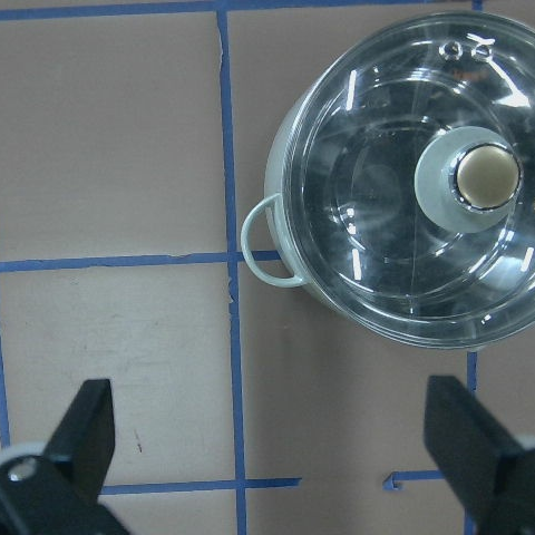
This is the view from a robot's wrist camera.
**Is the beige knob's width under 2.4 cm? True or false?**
false

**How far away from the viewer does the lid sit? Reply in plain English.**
About 33.7 cm.

